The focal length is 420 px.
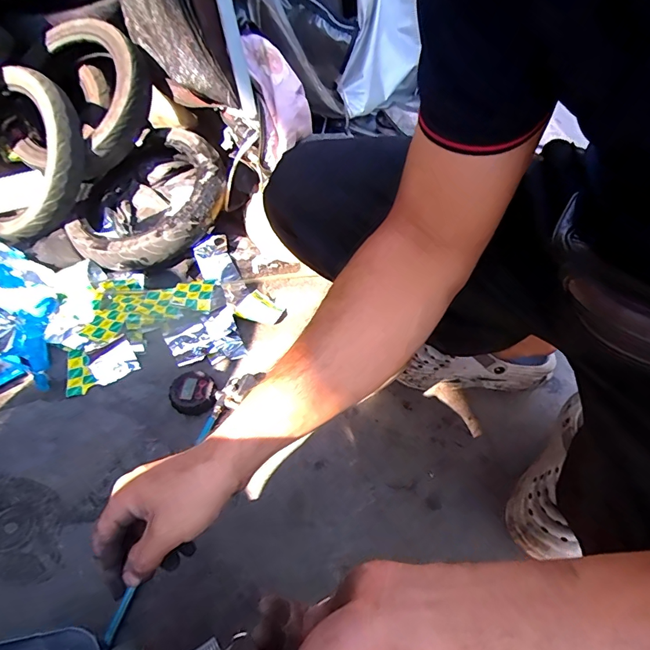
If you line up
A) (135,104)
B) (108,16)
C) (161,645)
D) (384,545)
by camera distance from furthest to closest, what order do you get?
1. (108,16)
2. (135,104)
3. (384,545)
4. (161,645)

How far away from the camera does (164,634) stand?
19.32 inches

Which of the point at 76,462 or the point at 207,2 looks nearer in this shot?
the point at 76,462

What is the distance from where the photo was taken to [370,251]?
37.0 centimetres

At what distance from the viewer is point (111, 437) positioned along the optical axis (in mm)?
644

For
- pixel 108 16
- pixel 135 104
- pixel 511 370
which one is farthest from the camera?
pixel 108 16

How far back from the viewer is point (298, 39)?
3.169 feet

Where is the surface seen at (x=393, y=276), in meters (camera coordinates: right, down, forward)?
(0.058, -0.041, 0.355)

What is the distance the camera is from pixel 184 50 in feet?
2.704

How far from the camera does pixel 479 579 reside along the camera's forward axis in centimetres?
23.9

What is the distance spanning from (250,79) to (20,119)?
1.820 ft

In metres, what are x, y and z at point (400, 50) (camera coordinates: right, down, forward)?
(0.215, -0.784, 1.195)

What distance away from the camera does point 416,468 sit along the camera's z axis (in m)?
0.632

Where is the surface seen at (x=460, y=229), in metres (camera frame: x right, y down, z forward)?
(0.111, -0.078, 0.343)

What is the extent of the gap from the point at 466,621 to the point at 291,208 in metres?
0.395

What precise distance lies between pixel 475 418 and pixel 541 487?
0.147 metres

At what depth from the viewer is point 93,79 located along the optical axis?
96.5 cm

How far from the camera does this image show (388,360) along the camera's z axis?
0.368 meters

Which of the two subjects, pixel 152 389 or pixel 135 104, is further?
pixel 135 104

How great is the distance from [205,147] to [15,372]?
55.9cm

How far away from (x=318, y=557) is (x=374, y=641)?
0.356 m

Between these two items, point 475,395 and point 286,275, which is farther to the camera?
point 286,275

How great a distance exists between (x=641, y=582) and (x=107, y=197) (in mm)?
1086
